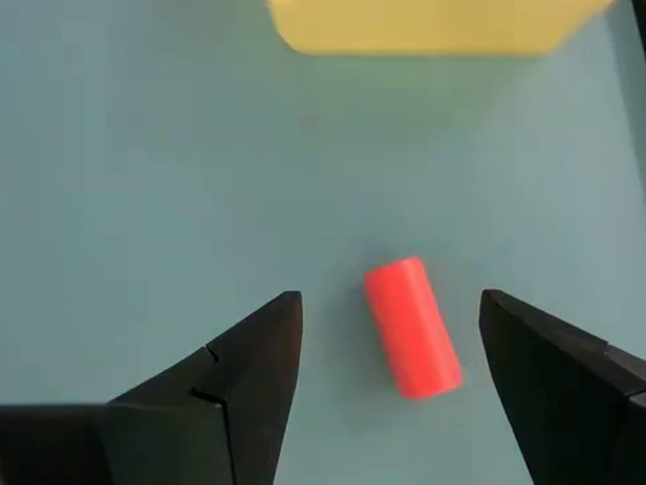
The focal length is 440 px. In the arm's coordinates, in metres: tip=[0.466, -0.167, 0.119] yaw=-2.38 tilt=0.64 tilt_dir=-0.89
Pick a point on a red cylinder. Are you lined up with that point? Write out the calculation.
Red cylinder: at (415, 338)
Where the gripper would land if lowered vertically: (367, 339)
Error right in the image ≈ 0.021 m
Error up in the image ≈ -0.001 m
Image right, in the arm's axes = (cos(yaw), sin(yaw)) = (cos(-2.38), sin(-2.38)) = (-0.724, -0.690)
Image up, in the arm's axes = (-sin(yaw), cos(yaw)) = (0.690, -0.724)
Move = error right × image right + error up × image up = 0.021 × (-0.724, -0.690) + (-0.001) × (0.690, -0.724) = (-0.016, -0.014) m
Goal = tip + move = (0.466, -0.167) + (-0.016, -0.014) = (0.450, -0.181) m
Distance to move = √((-0.016)² + (-0.014)²) = 0.021 m
Lined up (within 0.02 m)? 0.021 ≥ 0.02, so no
